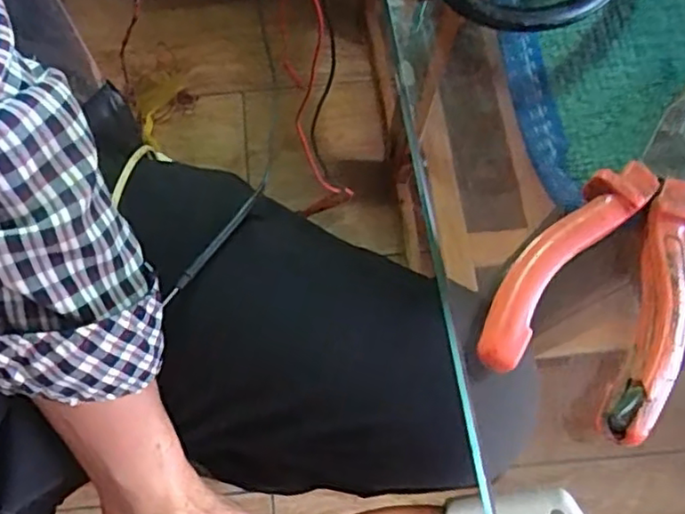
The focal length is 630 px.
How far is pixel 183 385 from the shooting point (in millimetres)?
365

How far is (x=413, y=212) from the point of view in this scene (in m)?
0.79

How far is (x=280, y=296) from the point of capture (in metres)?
0.36

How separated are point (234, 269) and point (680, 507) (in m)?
0.69

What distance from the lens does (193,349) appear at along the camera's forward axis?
358mm

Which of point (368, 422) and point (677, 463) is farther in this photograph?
point (677, 463)

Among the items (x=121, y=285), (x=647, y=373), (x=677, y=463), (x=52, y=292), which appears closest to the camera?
(x=647, y=373)

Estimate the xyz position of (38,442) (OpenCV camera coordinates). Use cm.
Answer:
(-17.4, 10.5, 35.5)

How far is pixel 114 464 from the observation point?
0.35 metres

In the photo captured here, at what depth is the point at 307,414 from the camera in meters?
0.36

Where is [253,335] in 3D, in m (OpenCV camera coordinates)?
(-0.052, 0.045, 0.360)

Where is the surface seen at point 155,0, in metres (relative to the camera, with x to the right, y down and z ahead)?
(-0.268, -0.366, 0.855)

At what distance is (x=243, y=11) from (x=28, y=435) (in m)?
0.67

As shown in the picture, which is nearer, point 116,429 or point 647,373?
point 647,373

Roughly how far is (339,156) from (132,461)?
58.5 centimetres

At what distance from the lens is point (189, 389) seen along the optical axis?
36.7cm

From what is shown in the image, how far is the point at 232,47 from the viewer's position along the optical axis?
33.55 inches

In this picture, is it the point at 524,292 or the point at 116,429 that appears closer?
the point at 524,292

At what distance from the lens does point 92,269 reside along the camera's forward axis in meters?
0.31

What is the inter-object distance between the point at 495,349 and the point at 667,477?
73.7cm

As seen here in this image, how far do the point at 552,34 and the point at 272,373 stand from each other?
229 mm

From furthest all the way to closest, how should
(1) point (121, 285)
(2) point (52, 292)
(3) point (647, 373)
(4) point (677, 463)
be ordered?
(4) point (677, 463) → (1) point (121, 285) → (2) point (52, 292) → (3) point (647, 373)

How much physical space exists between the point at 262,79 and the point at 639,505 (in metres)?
0.71
